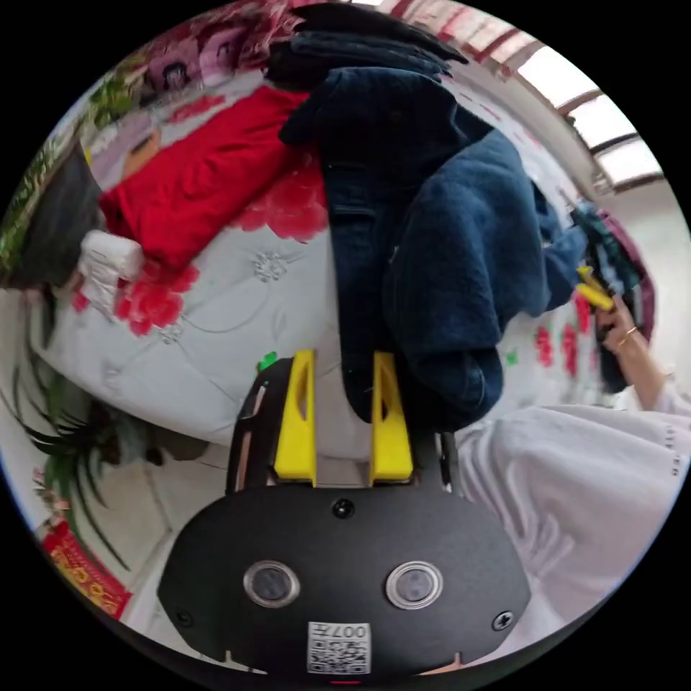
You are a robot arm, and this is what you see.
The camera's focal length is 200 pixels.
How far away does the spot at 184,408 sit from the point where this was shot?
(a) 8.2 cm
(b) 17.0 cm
(b) 17.0 cm
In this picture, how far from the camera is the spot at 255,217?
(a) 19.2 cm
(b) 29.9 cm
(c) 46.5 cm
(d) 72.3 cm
(a) 19.2 cm
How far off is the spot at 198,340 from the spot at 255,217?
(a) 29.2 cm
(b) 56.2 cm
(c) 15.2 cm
(c) 15.2 cm
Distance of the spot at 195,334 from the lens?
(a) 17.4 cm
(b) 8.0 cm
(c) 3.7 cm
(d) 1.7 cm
(a) 17.4 cm
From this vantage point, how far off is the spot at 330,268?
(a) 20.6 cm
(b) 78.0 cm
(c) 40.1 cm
(a) 20.6 cm
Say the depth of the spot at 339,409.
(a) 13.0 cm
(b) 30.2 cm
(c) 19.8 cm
(c) 19.8 cm
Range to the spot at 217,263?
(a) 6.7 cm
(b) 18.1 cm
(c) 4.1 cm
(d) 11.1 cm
(b) 18.1 cm
